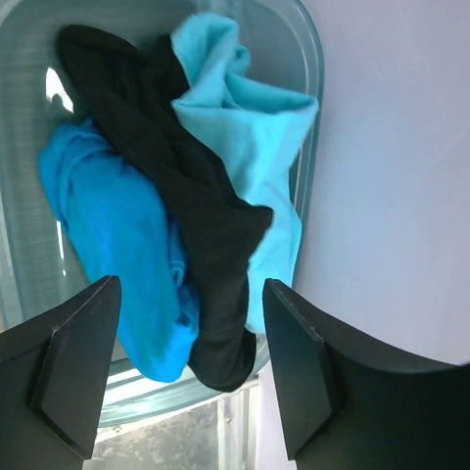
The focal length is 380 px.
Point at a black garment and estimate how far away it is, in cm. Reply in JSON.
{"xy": [128, 88], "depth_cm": 25.7}
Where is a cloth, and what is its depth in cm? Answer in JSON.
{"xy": [255, 122], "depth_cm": 23.7}
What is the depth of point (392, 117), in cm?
24.3
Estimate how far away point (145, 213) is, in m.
0.246
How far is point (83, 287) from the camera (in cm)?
37.2
